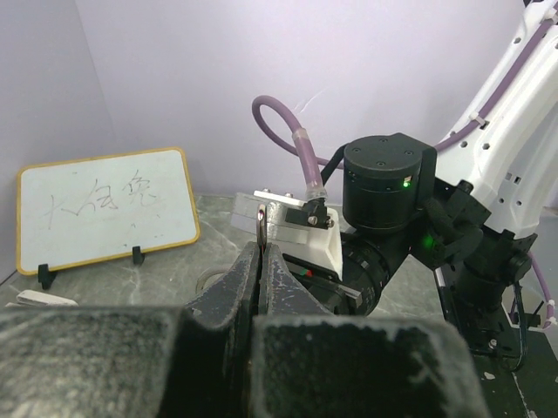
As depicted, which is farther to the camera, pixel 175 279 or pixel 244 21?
pixel 244 21

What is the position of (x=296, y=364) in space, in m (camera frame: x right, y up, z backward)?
(0.002, -0.016, -0.035)

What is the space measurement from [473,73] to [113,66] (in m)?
0.718

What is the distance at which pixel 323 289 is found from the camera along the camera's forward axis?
8.47 inches

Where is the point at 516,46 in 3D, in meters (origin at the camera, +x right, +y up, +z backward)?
(0.212, 0.146, -0.300)

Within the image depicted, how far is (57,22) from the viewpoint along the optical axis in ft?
2.093

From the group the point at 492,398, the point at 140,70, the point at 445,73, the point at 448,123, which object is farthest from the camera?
the point at 140,70

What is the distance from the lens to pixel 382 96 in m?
0.658

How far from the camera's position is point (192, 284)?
1.850 ft

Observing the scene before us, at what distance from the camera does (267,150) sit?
2.521 feet

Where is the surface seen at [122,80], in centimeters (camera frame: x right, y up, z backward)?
(-34.1, 28.7, -74.2)

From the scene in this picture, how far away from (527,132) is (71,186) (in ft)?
2.252

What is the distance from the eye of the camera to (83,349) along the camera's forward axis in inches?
1.34

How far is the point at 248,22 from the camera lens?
0.631 m

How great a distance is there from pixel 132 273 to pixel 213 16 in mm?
495

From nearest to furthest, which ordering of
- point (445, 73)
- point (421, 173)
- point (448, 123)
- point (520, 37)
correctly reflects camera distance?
point (421, 173) < point (520, 37) < point (445, 73) < point (448, 123)

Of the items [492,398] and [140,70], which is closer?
[492,398]

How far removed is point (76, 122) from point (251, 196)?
2.202 ft

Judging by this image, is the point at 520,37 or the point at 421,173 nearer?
the point at 421,173

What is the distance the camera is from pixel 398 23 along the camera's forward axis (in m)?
0.586

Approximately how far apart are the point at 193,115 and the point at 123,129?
19.0 cm

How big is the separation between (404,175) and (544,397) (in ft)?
1.189

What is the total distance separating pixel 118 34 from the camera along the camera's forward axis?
2.258 feet
